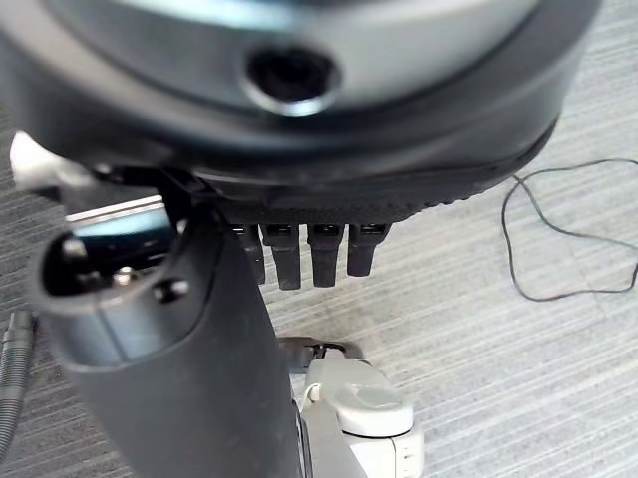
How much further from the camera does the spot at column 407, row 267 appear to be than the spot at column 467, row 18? 60.4 cm
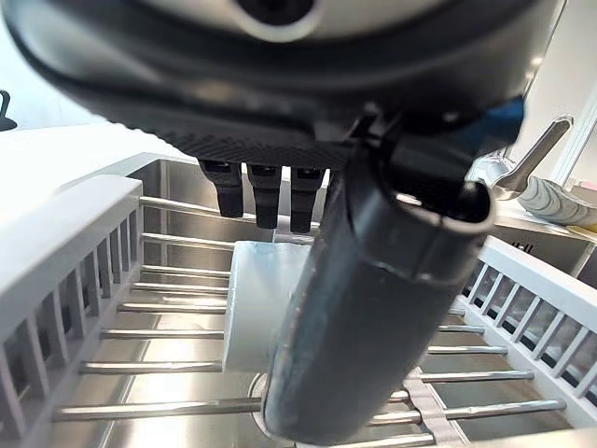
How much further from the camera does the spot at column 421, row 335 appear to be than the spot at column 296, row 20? 2.3 cm
